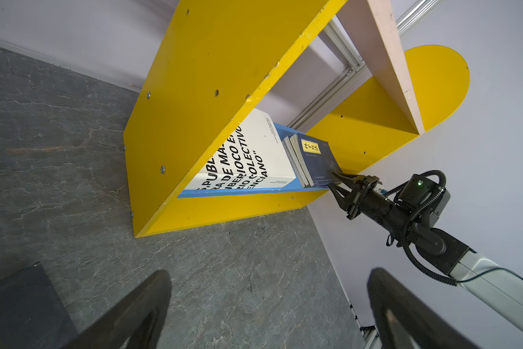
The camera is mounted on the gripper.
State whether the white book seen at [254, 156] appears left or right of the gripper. left
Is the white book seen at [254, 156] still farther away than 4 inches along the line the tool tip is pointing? yes
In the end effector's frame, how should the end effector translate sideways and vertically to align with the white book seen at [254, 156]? 0.5 inches to the left; 1.8 inches down
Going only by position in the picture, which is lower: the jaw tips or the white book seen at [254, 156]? the jaw tips
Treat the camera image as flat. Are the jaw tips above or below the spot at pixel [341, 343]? above
